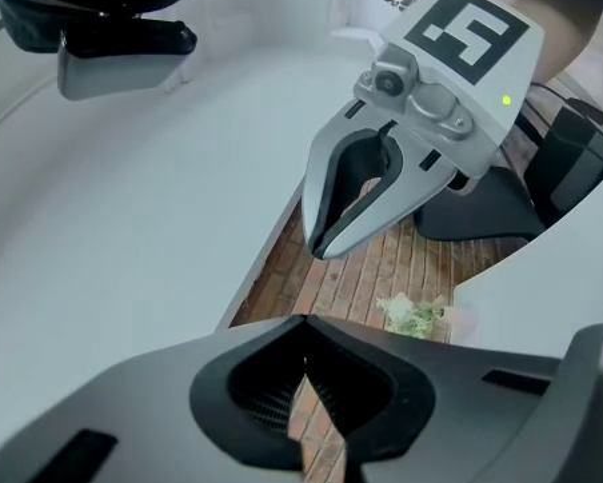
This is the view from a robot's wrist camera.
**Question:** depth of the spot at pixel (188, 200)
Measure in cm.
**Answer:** The spot at pixel (188, 200) sits about 60.6 cm away.

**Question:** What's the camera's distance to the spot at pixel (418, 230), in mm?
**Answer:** Somewhere near 614 mm.

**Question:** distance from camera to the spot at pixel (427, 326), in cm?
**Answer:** The camera is 49.6 cm from the spot at pixel (427, 326).

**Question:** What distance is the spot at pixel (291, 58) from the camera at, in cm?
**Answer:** Close to 147.1 cm.

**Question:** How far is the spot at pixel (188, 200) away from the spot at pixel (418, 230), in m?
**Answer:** ~0.769 m

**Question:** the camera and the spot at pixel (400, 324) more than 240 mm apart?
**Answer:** yes

